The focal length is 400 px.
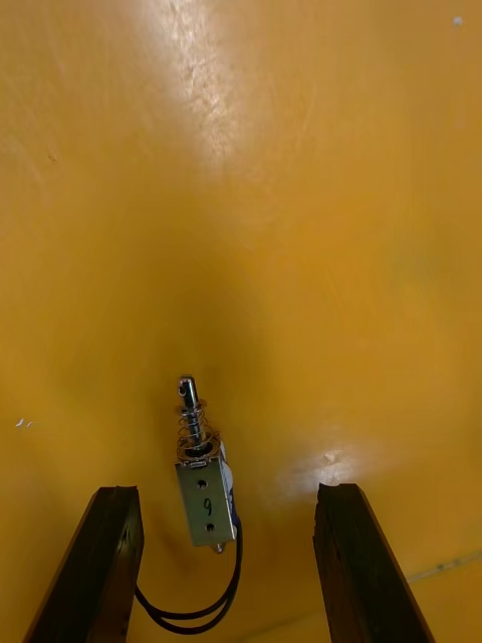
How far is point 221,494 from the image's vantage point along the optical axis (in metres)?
0.12

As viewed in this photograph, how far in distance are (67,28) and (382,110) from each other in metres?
0.09

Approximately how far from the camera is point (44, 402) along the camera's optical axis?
0.12 m

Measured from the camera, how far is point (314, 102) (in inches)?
4.34

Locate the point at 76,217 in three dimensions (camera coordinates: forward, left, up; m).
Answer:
(0.111, 0.044, 0.027)

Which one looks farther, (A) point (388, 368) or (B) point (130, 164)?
(A) point (388, 368)

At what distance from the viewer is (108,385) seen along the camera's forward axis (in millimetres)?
124

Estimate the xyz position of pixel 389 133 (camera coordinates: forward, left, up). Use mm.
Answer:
(114, -46, 52)

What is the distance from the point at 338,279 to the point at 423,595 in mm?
128

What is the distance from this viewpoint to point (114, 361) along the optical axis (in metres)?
0.12

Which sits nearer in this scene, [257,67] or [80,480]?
[257,67]

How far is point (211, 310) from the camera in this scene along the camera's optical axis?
0.399ft

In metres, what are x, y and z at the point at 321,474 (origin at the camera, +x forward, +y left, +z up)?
(0.139, -0.032, -0.058)

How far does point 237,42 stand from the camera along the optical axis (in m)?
0.10

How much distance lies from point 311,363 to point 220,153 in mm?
70

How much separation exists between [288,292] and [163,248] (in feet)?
0.13

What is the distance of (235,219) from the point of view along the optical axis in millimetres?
116

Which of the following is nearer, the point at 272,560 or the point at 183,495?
the point at 183,495

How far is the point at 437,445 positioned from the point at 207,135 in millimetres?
130

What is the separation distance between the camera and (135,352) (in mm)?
122

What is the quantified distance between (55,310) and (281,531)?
4.34 inches
